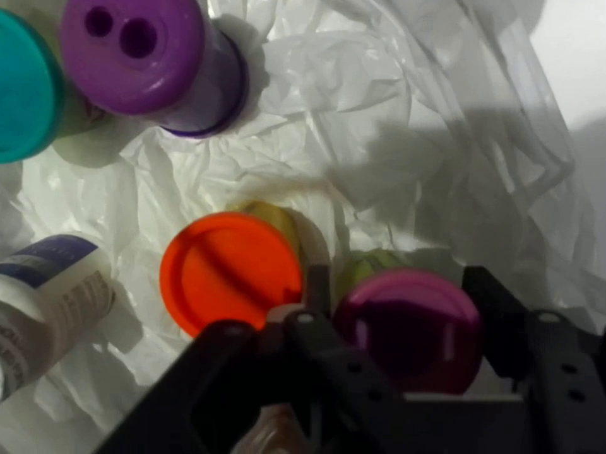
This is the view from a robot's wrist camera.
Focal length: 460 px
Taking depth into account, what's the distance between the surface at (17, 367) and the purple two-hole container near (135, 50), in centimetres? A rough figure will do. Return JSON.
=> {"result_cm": 11}
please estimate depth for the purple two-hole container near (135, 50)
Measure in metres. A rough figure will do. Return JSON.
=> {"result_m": 0.14}
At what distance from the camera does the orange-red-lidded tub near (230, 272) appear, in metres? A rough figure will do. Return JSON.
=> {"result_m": 0.17}
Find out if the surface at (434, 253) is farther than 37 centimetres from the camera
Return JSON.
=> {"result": false}
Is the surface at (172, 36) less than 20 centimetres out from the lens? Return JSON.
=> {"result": true}
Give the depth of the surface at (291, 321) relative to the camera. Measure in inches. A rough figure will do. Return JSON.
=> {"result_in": 5}
